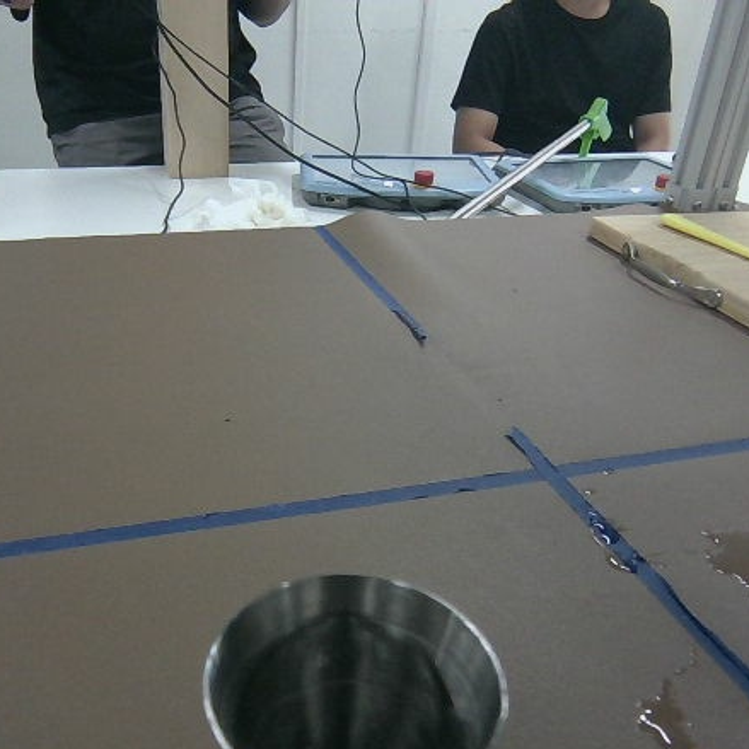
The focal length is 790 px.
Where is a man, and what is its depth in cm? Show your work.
Position in the image: (546, 58)
Endpoints: (463, 76), (669, 76)
Size in pixels = 669 - 463 = 206 px
Actual size ≈ 46.7 cm
Depth = focal length · actual size / size in pixels = 790 · 46.7 / 206 = 179.1 cm
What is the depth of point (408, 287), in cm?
59.1
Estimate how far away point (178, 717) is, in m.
0.26
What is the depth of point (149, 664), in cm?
27.5
